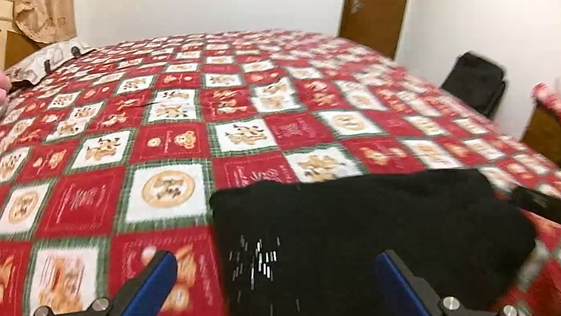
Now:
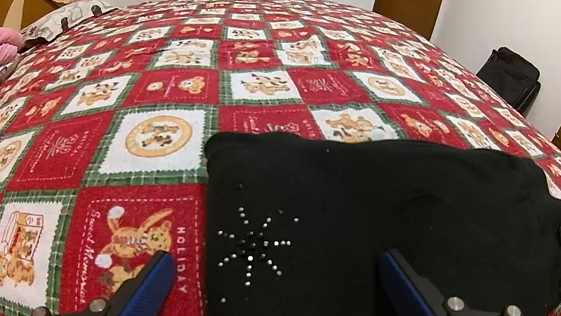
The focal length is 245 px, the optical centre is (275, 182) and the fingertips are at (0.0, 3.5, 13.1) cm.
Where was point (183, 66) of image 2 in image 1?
[173, 120]
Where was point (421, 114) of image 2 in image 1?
[378, 144]
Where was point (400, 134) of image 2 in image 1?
[360, 167]
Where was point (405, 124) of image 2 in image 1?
[364, 157]
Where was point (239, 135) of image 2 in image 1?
[236, 188]
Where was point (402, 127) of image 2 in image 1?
[361, 160]
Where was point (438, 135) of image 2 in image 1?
[394, 162]
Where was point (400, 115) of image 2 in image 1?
[360, 149]
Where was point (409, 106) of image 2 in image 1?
[368, 139]
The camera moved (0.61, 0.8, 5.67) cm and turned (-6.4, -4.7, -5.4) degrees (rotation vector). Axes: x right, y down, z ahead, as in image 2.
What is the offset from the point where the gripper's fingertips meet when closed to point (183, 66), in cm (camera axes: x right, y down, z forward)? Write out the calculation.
Same point in image 1: (173, 120)
Lens distortion: too large to triangulate
Depth by eye ≈ 27.1 cm
Right of the camera ≈ -11.7 cm
Down from the camera ≈ -14.8 cm
Offset = (right, down, depth) - fingertips = (-11.7, -14.8, 27.1) - (0.0, 3.5, 13.1) = (-11.7, -18.3, 14.0) cm
If I closed now, would that point be between the fingertips? no
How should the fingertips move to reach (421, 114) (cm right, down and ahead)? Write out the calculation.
Same point in image 1: (378, 144)
Lens distortion: too large to triangulate
Depth by eye ≈ 24.4 cm
Right of the camera ≈ 17.2 cm
Down from the camera ≈ -8.0 cm
Offset = (right, down, depth) - fingertips = (17.2, -8.0, 24.4) - (0.0, 3.5, 13.1) = (17.2, -11.5, 11.3) cm
If I closed now, would that point be between the fingertips? no
